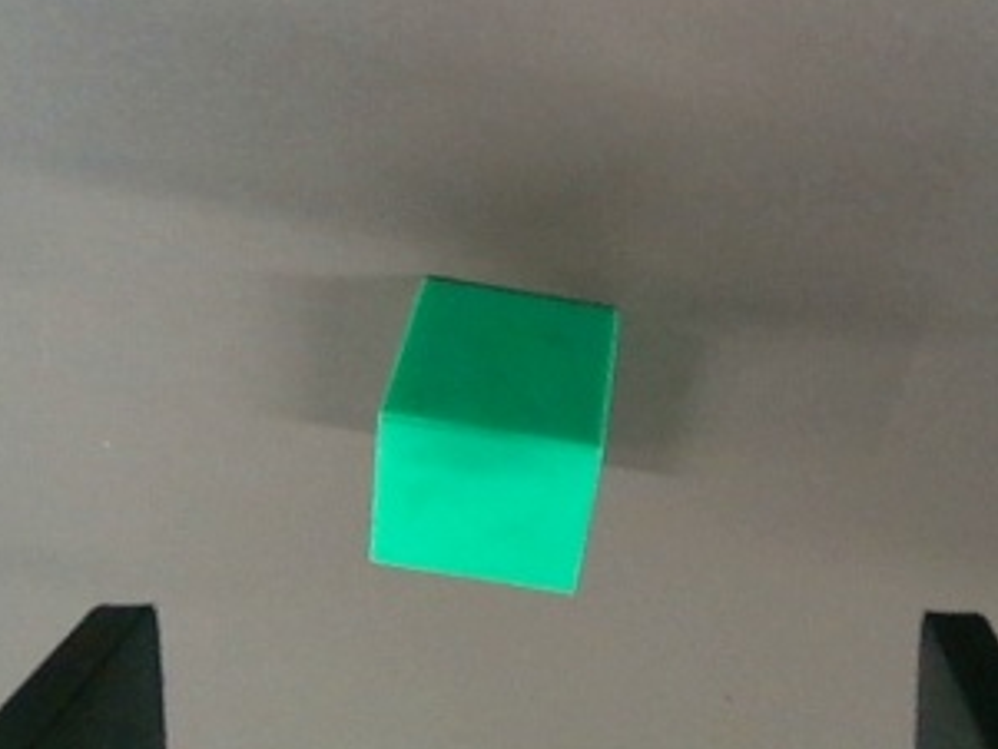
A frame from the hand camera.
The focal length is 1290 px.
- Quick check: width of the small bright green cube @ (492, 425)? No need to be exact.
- 35 millimeters
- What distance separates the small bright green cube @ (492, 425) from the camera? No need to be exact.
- 198 millimeters
